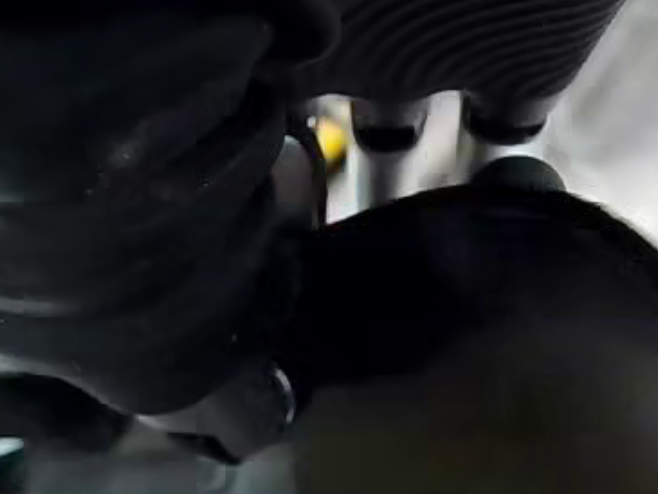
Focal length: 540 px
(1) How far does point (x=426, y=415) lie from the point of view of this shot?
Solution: Roughly 105 mm.
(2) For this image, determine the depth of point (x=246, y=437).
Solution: Roughly 90 mm.
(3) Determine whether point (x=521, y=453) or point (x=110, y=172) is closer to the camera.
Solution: Point (x=110, y=172).
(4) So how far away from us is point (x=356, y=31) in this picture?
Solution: Roughly 91 mm.
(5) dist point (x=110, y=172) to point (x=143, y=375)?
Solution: Roughly 31 mm.
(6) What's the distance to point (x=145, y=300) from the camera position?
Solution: Roughly 67 mm.
